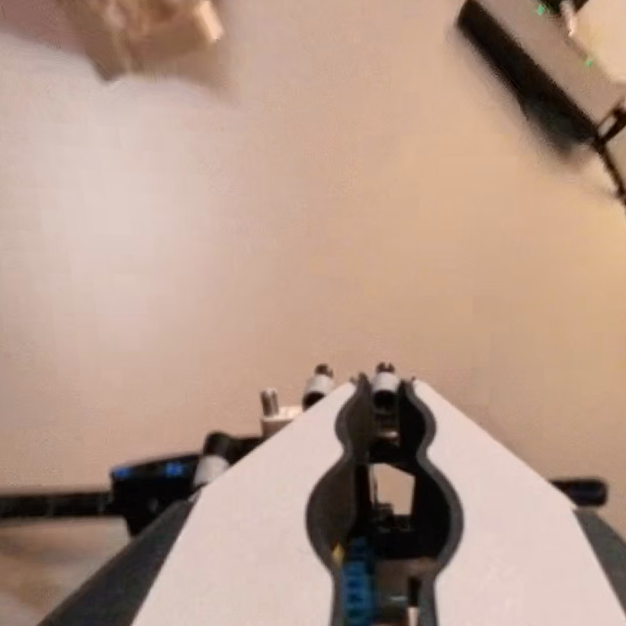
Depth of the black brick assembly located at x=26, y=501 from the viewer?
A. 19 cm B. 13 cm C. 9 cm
A. 19 cm

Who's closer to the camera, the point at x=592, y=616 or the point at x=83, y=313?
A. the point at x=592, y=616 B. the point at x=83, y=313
A. the point at x=592, y=616

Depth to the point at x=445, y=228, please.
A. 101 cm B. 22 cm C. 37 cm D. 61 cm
C. 37 cm

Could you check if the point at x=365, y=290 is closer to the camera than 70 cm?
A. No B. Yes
B. Yes

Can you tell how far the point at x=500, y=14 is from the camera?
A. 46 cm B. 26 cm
A. 46 cm

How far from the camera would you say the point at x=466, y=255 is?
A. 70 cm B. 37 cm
B. 37 cm

